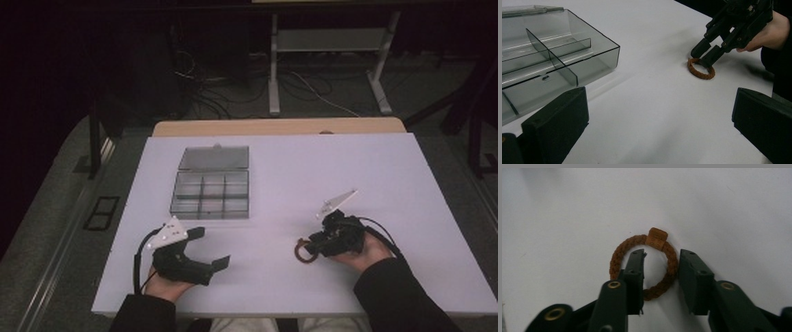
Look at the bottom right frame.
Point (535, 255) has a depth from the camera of 5.6 inches.
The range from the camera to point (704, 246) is 4.5 inches.
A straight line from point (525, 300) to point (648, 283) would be 4.4 inches long.
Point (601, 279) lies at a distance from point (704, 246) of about 3.4 inches.
